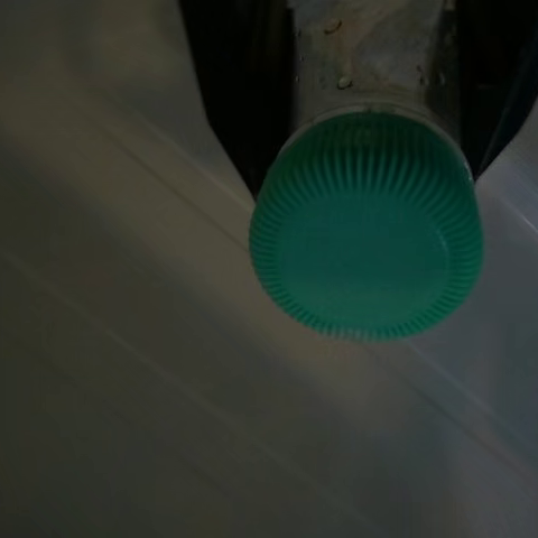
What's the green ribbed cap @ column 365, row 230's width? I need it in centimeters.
~3.4 cm
